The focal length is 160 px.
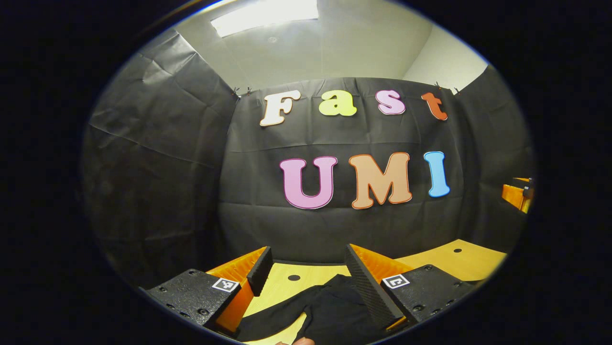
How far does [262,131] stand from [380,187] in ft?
2.531

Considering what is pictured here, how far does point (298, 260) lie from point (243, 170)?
65.1 centimetres

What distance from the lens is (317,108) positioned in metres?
0.848

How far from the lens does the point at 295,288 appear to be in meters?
0.401

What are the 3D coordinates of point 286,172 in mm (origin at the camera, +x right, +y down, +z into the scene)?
(-101, -8, 787)

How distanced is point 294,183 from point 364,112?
1.988 ft

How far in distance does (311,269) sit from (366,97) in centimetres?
110.7

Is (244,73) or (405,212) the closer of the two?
(405,212)

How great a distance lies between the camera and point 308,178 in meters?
0.758

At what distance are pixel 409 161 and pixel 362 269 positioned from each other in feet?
2.527

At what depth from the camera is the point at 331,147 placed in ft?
2.515

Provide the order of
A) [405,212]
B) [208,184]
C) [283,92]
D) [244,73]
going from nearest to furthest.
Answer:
[405,212] → [208,184] → [283,92] → [244,73]

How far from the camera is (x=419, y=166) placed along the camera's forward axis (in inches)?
24.96

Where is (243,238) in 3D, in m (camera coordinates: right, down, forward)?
(-0.351, 0.413, 0.739)

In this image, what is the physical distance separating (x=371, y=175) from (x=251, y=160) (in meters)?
0.669

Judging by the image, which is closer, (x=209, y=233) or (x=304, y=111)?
(x=209, y=233)

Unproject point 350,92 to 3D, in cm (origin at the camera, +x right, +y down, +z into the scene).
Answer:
(29.0, -59.3, 81.4)

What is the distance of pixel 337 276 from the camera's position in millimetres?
445

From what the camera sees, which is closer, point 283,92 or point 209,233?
point 209,233

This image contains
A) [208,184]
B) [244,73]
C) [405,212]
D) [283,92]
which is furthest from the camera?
[244,73]

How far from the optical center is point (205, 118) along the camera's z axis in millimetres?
693

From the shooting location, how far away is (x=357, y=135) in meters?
0.746

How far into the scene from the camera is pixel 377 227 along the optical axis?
631 millimetres
